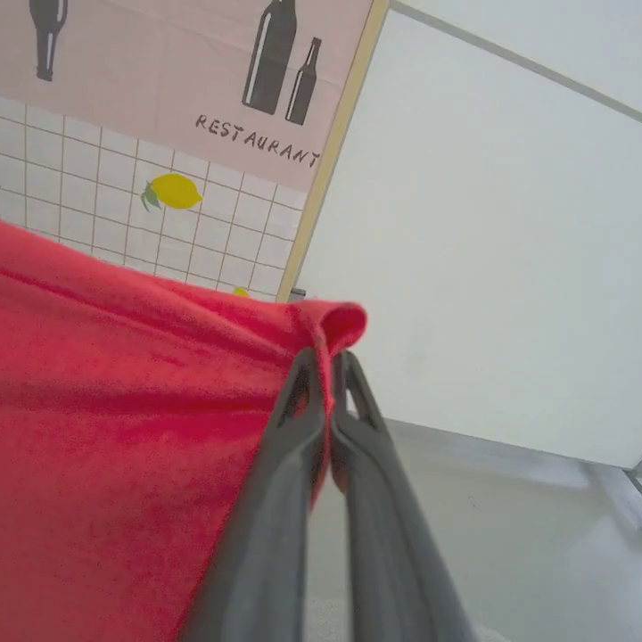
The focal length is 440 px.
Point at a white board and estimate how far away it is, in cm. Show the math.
Pixel: (573, 266)
Edges: (477, 436), (623, 115)
Apparent size = √((623 − 477)² + (436 − 115)²) = 353 px
Physical size ≈ 77.5 cm
Depth = focal length × physical size / apparent size = 440 × 77.5 / 353 = 96.6 cm
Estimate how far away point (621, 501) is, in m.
1.254
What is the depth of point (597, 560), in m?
1.050
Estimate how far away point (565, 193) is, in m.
0.833
